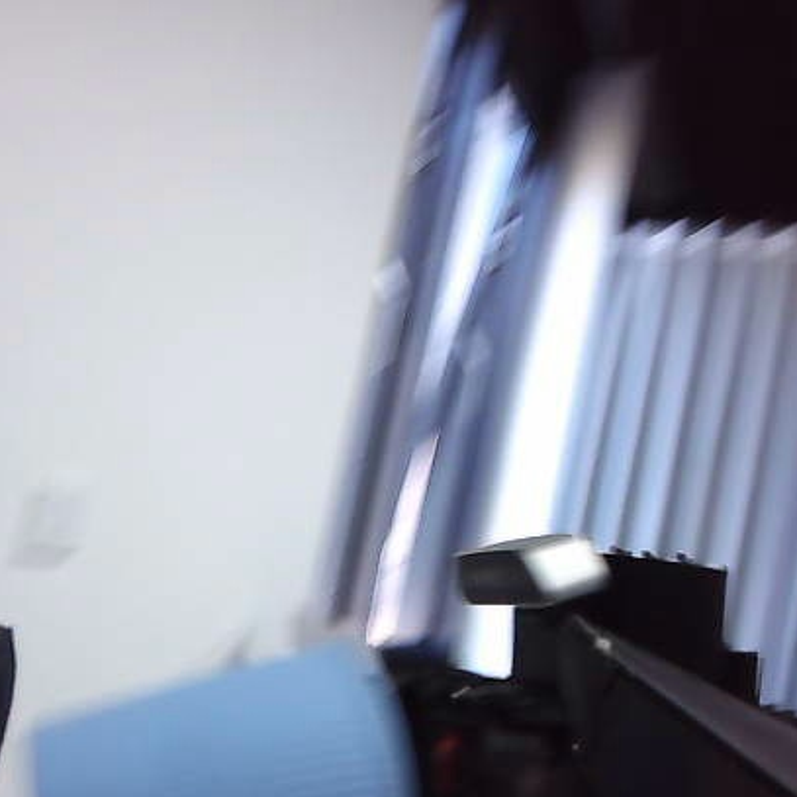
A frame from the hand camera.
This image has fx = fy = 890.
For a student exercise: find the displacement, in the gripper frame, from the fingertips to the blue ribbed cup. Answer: 9mm to the left, then 122mm down, then 120mm forward
